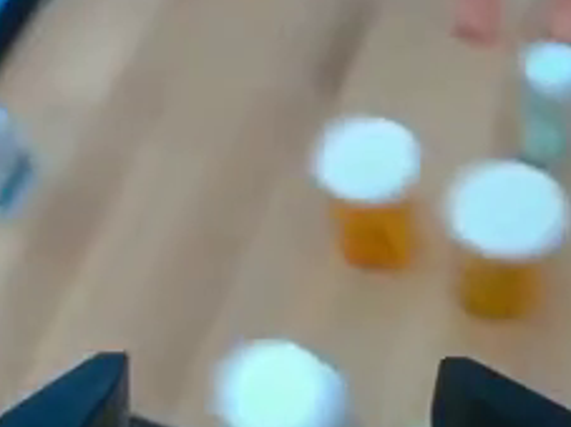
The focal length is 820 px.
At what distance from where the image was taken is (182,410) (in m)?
0.426

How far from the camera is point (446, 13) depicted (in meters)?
0.498

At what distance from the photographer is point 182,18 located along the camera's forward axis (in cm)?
60.0

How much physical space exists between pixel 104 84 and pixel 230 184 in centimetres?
13.8

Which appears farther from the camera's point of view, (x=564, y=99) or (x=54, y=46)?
(x=54, y=46)

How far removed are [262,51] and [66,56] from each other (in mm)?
148

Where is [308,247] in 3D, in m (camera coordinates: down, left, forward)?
(0.018, -0.010, 0.419)

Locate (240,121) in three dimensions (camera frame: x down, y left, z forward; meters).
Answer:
(-0.060, 0.031, 0.537)

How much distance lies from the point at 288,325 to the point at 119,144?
0.210 metres

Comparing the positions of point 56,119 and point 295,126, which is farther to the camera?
point 56,119

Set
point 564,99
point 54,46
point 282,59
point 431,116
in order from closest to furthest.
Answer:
1. point 564,99
2. point 431,116
3. point 282,59
4. point 54,46

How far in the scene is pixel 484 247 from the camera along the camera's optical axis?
33.1cm

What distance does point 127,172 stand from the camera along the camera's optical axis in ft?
1.729

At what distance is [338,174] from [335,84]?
0.636 ft

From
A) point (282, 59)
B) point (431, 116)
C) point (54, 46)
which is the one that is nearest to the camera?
point (431, 116)

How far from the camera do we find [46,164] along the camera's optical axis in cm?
54.1

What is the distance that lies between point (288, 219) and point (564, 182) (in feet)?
0.505

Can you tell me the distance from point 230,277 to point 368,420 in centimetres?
14.0

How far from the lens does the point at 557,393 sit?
35.8 cm

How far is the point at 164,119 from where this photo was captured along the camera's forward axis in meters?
0.548

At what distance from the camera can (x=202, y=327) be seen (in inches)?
17.84

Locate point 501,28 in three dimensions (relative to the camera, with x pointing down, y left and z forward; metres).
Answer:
(-0.105, -0.122, 0.485)
